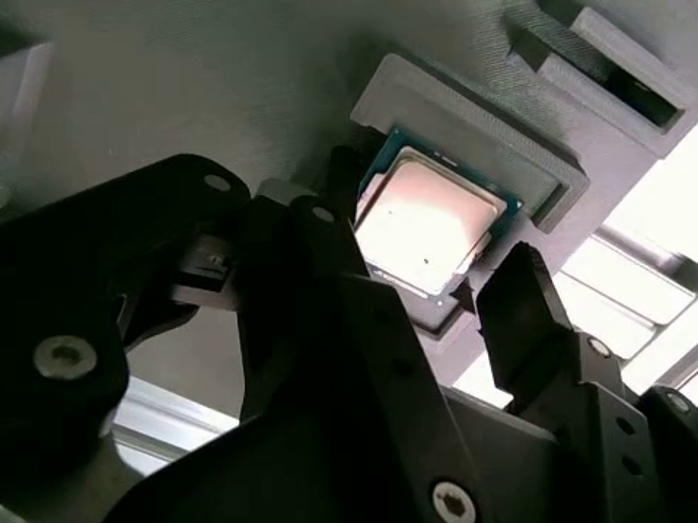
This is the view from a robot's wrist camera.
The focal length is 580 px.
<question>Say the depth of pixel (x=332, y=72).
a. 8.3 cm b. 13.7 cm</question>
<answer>b</answer>
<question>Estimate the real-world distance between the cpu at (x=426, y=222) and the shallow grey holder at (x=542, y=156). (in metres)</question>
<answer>0.032 m</answer>
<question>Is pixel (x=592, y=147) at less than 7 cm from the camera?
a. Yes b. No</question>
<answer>b</answer>
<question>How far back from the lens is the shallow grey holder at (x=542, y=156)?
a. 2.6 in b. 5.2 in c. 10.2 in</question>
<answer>b</answer>
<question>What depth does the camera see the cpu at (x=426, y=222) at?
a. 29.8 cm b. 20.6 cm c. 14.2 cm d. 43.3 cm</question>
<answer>c</answer>
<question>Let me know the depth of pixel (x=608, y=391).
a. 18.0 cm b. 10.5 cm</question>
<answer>b</answer>
